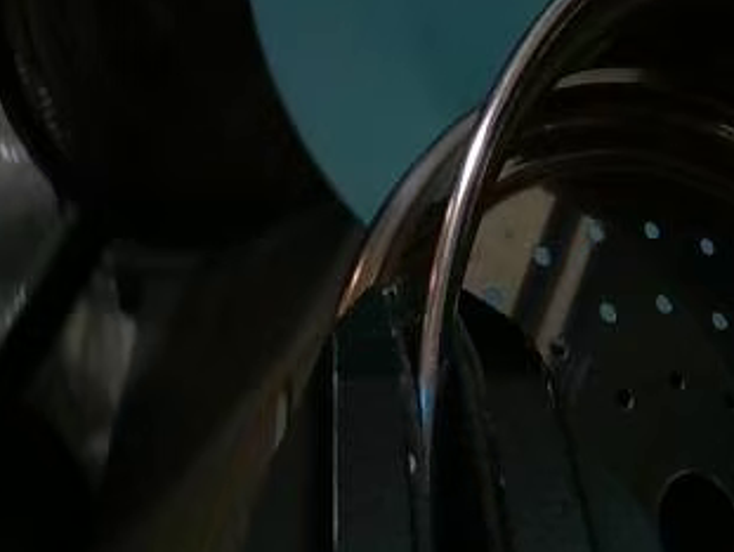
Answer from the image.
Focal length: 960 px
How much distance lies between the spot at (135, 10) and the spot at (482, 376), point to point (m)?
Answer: About 0.563 m
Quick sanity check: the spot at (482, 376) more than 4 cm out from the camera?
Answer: Yes
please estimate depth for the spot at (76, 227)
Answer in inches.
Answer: About 28.4 in
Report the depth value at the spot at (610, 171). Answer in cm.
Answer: About 19.5 cm
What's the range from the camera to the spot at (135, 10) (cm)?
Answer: About 59.5 cm
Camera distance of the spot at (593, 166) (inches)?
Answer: About 7.6 in
